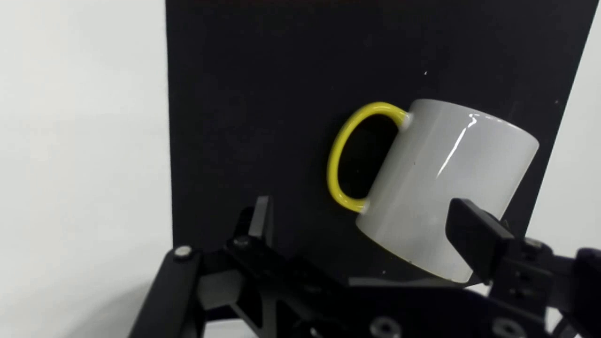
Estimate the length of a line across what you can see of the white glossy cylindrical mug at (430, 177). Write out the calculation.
Actual size ≈ 11.1 cm
Endpoints: (341, 130), (501, 215)
Apparent size = √((501 − 341)² + (215 − 130)²) = 181 px
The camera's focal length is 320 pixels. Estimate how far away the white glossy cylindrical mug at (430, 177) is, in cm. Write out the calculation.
Depth = focal length × actual size / apparent size = 320 × 11.1 / 181 = 19.6 cm
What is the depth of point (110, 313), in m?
0.20
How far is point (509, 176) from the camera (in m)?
0.18
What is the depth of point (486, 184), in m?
0.18
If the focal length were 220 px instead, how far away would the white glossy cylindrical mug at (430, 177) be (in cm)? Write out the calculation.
Depth = focal length × actual size / apparent size = 220 × 11.1 / 181 = 13.5 cm
